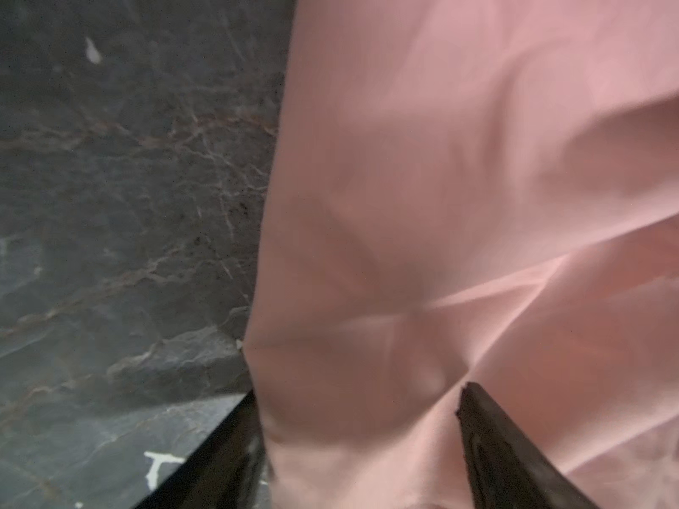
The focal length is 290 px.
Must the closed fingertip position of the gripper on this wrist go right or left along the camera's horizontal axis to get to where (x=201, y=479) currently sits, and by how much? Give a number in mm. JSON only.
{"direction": "left", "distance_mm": 36}

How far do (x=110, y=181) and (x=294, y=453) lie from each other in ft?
0.284

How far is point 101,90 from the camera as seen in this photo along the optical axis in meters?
0.070

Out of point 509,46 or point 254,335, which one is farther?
point 254,335

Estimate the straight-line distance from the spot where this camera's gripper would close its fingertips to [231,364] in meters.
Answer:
0.046

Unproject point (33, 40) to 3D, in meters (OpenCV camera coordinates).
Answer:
(-0.064, -0.043, 0.065)

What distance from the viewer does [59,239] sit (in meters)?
0.078

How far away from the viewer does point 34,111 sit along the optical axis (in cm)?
6.9

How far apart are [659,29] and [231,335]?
138 millimetres

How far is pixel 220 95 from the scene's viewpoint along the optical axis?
0.075 metres

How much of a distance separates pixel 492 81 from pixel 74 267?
11.4cm

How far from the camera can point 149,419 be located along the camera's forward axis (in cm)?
9.9

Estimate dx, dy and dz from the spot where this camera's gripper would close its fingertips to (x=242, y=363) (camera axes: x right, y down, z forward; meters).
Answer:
(-0.040, -0.013, 0.005)

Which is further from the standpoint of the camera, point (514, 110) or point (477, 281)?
point (477, 281)

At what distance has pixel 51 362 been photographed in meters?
0.087

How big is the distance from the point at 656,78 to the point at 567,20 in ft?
0.092

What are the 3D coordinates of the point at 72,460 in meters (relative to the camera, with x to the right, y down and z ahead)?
(-0.081, 0.058, 0.098)

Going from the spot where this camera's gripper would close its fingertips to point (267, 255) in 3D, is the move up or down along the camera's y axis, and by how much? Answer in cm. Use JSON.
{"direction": "up", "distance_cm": 4.7}

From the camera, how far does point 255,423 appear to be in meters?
0.084

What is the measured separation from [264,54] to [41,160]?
0.057 m

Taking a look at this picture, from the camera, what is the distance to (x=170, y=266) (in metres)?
0.086

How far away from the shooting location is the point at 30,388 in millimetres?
88

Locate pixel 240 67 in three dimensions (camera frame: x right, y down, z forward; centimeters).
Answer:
(-2.5, -4.5, 7.4)

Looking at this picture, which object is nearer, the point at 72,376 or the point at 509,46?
the point at 509,46

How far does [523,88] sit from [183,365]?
121mm
